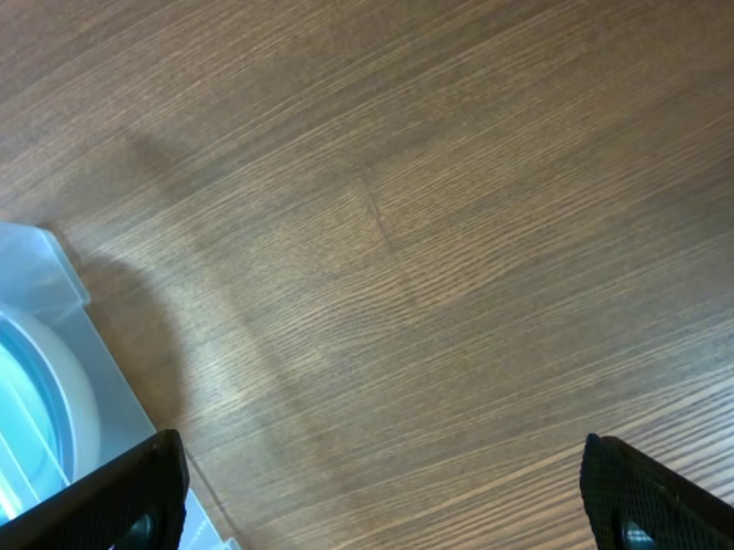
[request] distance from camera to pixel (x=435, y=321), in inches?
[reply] 12.9
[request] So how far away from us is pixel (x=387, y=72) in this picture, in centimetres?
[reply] 32.7
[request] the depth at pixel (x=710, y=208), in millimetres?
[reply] 290
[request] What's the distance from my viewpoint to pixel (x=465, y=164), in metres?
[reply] 0.319
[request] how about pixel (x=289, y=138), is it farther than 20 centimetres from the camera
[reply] Yes.
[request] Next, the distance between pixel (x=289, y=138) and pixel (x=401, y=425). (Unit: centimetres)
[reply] 21.0
